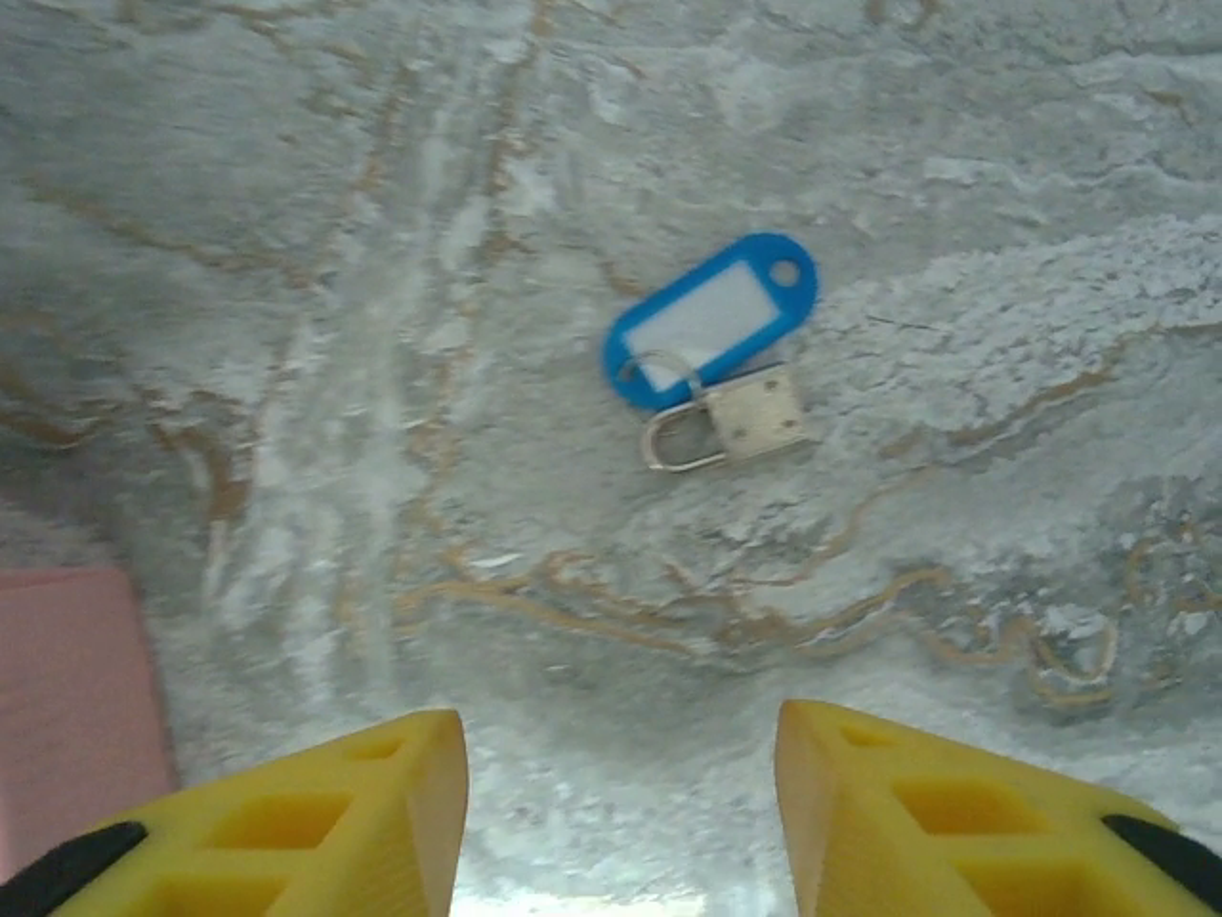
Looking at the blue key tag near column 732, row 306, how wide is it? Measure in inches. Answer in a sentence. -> The breadth of the blue key tag near column 732, row 306 is about 0.9 inches.
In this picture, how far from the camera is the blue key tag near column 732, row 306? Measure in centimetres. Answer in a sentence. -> The camera sees the blue key tag near column 732, row 306 at a depth of 15.6 centimetres.
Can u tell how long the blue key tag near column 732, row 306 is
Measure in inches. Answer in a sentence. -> A ruler laid along the blue key tag near column 732, row 306 would read about 1.9 inches.
